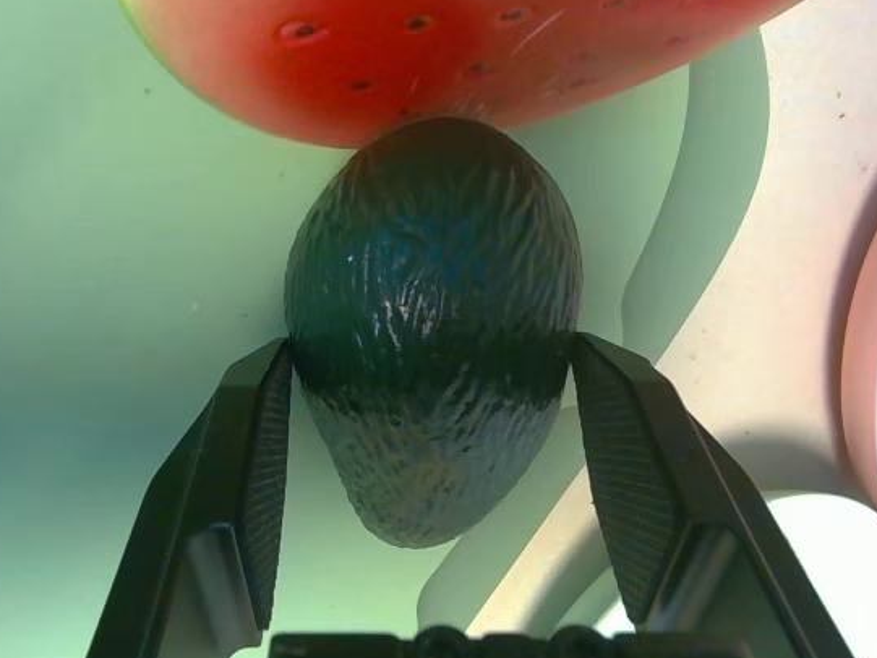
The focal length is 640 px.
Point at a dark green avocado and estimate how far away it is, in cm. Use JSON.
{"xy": [435, 266], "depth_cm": 10.2}
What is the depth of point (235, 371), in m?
0.108
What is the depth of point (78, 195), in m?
0.126
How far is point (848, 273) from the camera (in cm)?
20.0
